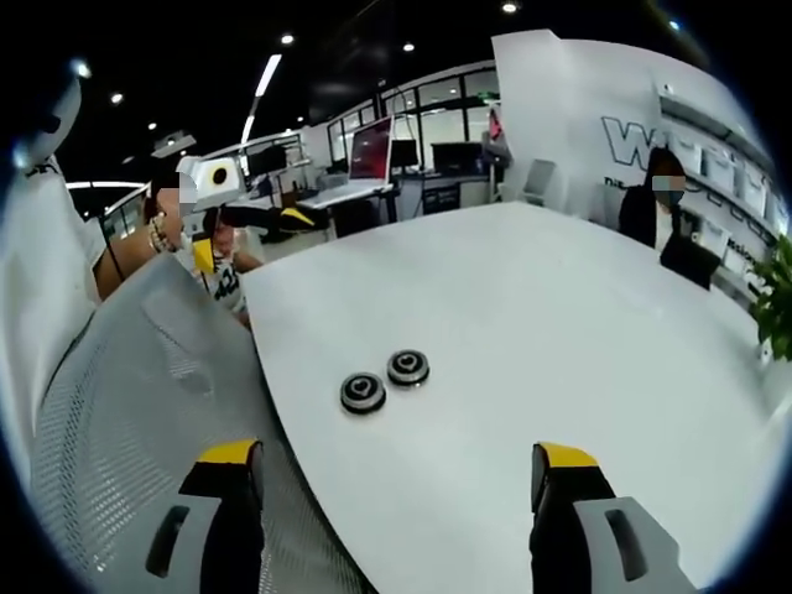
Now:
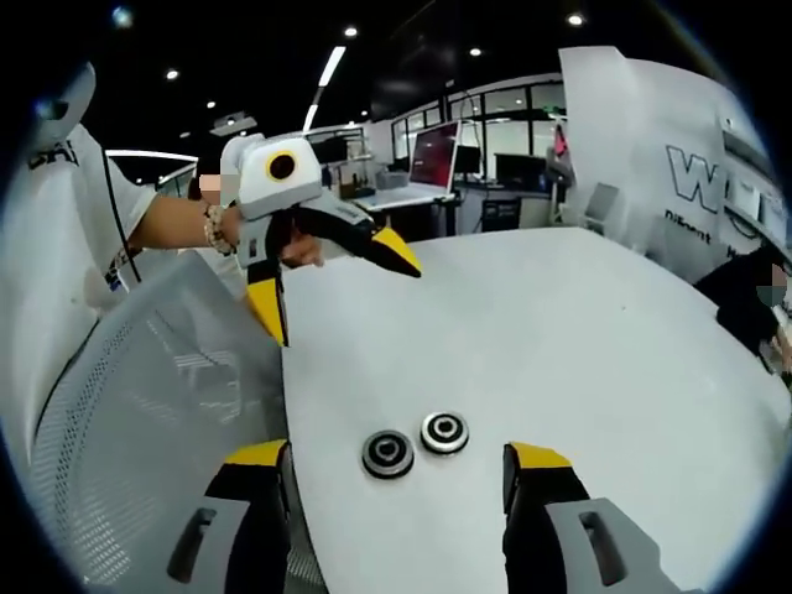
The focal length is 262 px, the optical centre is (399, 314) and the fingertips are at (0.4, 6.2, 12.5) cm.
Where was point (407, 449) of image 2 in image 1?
[378, 385]
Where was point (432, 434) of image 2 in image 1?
[397, 369]
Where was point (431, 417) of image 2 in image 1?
[394, 356]
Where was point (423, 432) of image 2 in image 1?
[389, 368]
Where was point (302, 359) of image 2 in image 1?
[273, 335]
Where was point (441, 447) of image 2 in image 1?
[406, 378]
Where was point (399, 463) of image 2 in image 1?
[373, 396]
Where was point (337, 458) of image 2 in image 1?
[317, 402]
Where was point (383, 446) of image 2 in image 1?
[357, 384]
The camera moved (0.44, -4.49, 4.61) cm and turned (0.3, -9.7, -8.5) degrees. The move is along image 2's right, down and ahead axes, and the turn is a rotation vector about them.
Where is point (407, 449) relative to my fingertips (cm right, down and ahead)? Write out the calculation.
Same point in image 1: (378, 385)
Lens distortion: too large to triangulate
Estimated depth ≈ 19.0 cm
Right of the camera ≈ 0.7 cm
Down from the camera ≈ 10.8 cm
Offset = (right, down, depth) − fingertips = (0.7, 10.8, 19.0) − (0.4, 6.2, 12.5) = (0.3, 4.6, 6.5) cm
Between the fingers? no
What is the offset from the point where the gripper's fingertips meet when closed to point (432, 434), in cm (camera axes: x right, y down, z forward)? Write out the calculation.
Same point in image 1: (397, 369)
Lens distortion: too large to triangulate
Estimated depth ≈ 20.6 cm
Right of the camera ≈ 2.8 cm
Down from the camera ≈ 10.2 cm
Offset = (right, down, depth) − fingertips = (2.8, 10.2, 20.6) − (0.4, 6.2, 12.5) = (2.4, 4.0, 8.1) cm
Between the fingers? no
